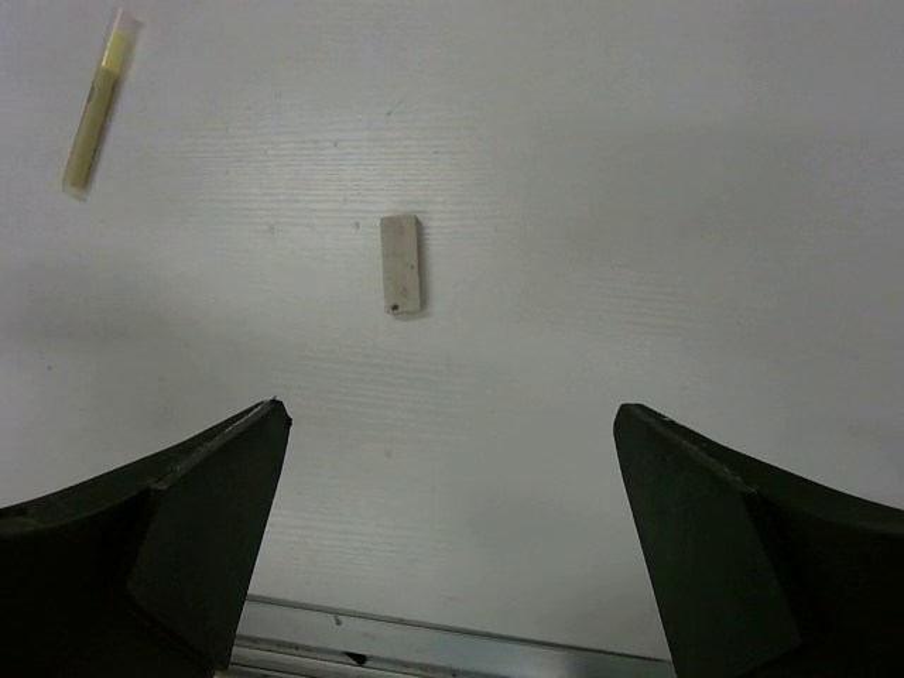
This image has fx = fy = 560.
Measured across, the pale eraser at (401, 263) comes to 2.1 centimeters.
